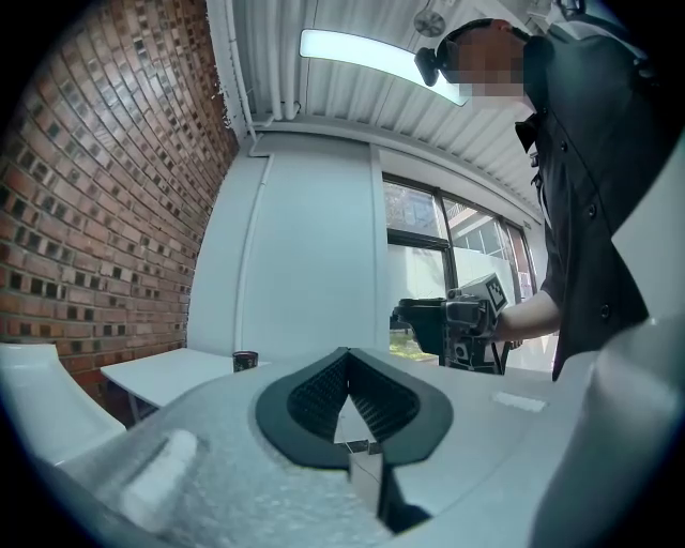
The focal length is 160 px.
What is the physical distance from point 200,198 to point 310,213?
0.81m

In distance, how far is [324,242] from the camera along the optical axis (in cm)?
111.4

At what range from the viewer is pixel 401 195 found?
5.907ft

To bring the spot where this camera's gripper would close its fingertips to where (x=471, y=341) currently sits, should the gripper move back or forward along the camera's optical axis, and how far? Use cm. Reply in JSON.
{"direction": "forward", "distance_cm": 9.7}

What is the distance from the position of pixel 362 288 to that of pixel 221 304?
3.098 ft

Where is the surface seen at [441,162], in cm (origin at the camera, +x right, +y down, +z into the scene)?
(114.8, -129.8, 156.2)

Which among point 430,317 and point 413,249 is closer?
point 430,317

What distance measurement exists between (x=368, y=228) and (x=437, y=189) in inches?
58.42

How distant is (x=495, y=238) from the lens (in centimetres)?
210.2

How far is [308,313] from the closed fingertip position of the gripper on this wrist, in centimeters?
93.3

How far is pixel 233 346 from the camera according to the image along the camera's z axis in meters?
0.84

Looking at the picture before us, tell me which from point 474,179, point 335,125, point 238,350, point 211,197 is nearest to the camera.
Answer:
point 238,350

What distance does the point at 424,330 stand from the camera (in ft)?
0.85

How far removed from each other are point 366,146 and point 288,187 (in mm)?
996

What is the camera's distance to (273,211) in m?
1.09

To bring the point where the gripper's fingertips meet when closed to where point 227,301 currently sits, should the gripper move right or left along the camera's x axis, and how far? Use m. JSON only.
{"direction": "left", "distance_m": 0.766}

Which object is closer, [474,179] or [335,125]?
[335,125]

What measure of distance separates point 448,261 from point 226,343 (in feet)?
7.08

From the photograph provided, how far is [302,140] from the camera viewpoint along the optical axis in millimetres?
1322

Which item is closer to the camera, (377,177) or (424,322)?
(424,322)

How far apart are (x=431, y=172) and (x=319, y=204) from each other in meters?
1.53

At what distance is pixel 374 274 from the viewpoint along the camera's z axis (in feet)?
3.71

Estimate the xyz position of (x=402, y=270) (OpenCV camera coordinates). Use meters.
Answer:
(0.572, 0.001, 1.565)

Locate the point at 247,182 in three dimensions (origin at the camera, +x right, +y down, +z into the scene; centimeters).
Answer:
(-80.0, -71.9, 111.2)

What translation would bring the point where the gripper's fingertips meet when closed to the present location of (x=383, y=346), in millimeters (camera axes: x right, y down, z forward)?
(248, 461, 908)

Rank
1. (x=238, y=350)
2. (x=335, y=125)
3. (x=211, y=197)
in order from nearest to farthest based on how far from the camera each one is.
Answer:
(x=238, y=350), (x=211, y=197), (x=335, y=125)

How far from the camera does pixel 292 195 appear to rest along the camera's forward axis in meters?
1.15
